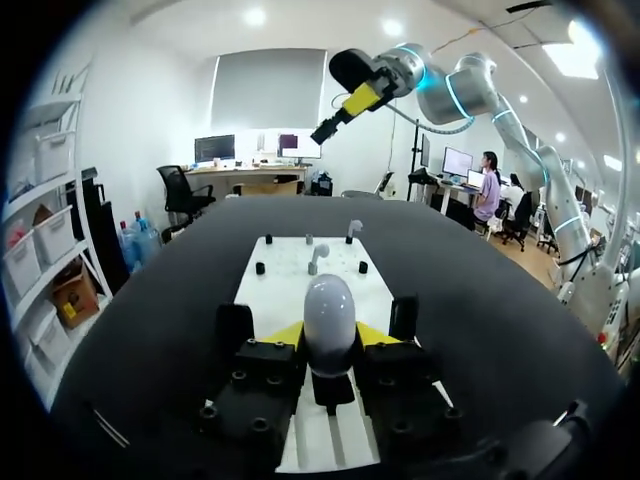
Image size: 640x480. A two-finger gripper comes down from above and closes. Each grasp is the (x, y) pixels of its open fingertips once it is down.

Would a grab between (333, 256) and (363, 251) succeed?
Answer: No

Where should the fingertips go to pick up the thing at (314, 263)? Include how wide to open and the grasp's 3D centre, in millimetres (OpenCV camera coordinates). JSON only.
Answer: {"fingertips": [[299, 273], [335, 261]], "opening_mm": 49, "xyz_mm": [-13, 26, 238]}

